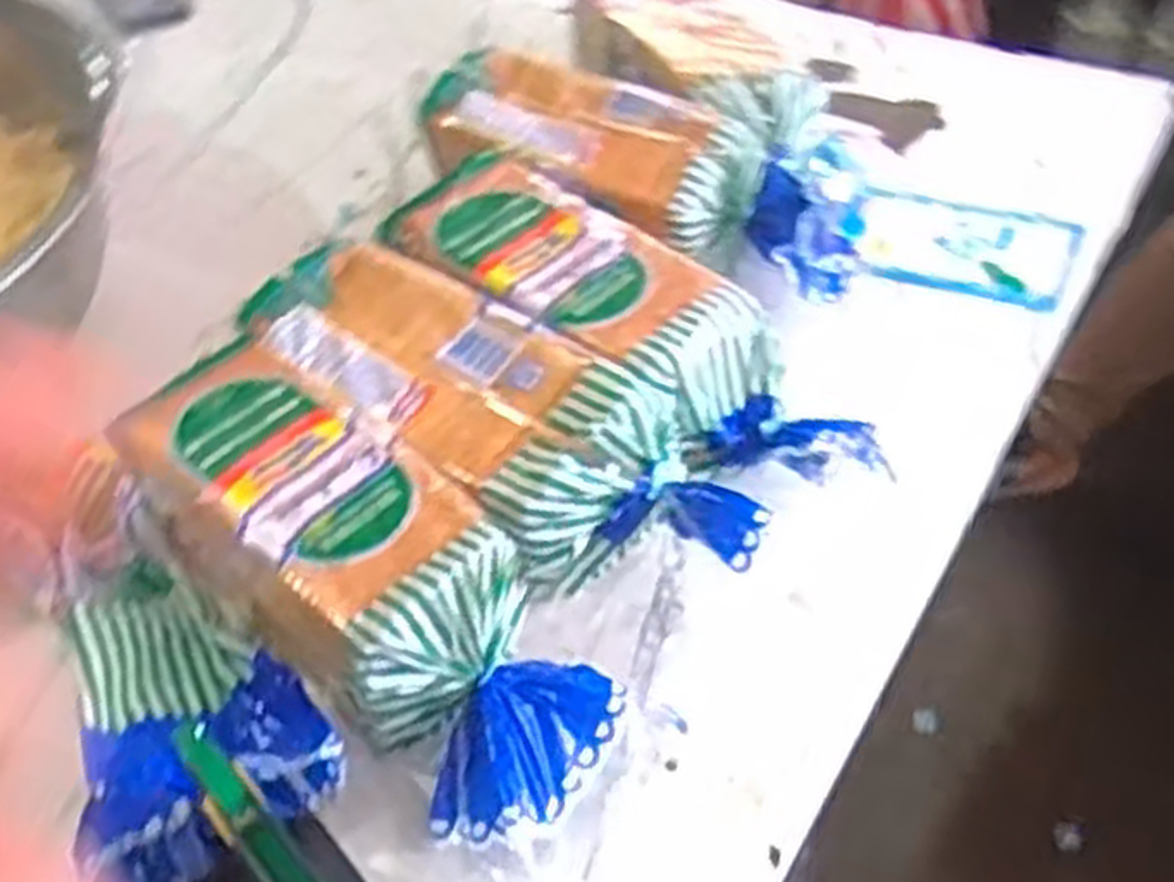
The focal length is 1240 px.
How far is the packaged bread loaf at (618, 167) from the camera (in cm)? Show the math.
Endpoints: (432, 85), (861, 230)
Real size ≈ 35.1 cm
Size in pixels = √((861 − 432)² + (230 − 85)²) = 453 px
Depth = focal length × real size ÷ size in pixels = 1240 × 35.1 ÷ 453 = 96.1 cm
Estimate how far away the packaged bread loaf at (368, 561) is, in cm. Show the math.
Endpoints: (178, 378), (574, 800)
Real size ≈ 33.4 cm
Size in pixels = √((574 − 178)² + (800 − 378)²) = 579 px
Depth = focal length × real size ÷ size in pixels = 1240 × 33.4 ÷ 579 = 71.5 cm
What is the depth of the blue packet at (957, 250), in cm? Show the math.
Endpoints: (860, 218), (1074, 263)
Real size ≈ 17.2 cm
Size in pixels = √((1074 − 860)² + (263 − 218)²) = 219 px
Depth = focal length × real size ÷ size in pixels = 1240 × 17.2 ÷ 219 = 97.4 cm
